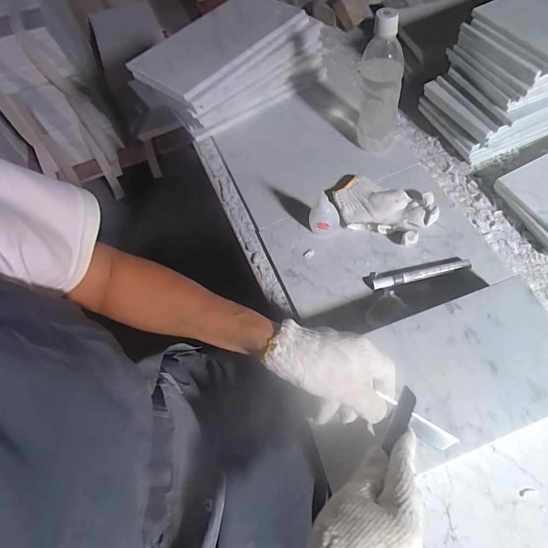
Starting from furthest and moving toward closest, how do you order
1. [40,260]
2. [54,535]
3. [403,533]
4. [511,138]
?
[511,138]
[40,260]
[403,533]
[54,535]

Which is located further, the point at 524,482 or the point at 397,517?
the point at 524,482

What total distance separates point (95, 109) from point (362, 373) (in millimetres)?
1642

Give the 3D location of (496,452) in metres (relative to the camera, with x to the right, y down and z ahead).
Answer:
(0.256, 0.204, 0.361)

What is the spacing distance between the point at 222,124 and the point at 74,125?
3.823 ft

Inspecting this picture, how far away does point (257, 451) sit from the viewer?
1.492ft

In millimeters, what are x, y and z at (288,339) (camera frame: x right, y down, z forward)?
(16, 59, 318)

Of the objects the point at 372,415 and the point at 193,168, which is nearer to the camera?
the point at 372,415

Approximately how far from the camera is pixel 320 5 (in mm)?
803

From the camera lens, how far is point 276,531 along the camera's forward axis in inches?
16.96

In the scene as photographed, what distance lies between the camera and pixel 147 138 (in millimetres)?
1675

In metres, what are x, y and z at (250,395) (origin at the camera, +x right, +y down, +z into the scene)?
(-0.028, 0.173, 0.506)

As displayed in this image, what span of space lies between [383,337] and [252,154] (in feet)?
1.403

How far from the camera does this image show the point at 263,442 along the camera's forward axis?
1.511ft

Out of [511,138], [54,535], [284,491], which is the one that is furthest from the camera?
[511,138]

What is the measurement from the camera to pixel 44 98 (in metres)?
1.483

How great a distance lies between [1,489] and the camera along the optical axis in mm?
181

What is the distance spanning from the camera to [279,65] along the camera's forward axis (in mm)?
669

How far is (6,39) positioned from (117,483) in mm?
1683

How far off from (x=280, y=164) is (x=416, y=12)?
1.543 feet

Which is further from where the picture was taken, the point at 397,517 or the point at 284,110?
the point at 284,110

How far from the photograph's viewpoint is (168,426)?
1.302 feet

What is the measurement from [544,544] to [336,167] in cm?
56.9
